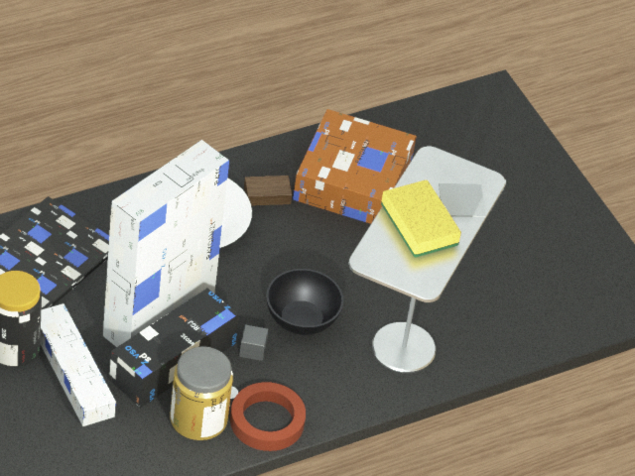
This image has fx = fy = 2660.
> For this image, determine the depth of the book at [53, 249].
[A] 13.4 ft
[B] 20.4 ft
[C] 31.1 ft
A
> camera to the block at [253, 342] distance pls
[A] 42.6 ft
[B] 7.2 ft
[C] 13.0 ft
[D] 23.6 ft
C
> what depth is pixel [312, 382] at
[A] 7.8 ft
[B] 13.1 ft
B
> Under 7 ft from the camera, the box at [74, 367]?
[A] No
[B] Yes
A
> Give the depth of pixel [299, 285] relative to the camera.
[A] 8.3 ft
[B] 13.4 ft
B
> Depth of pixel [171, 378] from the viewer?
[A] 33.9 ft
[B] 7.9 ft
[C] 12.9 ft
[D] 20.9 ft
C
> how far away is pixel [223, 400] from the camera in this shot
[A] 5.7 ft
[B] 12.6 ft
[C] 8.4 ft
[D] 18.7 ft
B
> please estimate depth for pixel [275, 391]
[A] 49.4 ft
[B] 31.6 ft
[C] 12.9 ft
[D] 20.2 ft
C
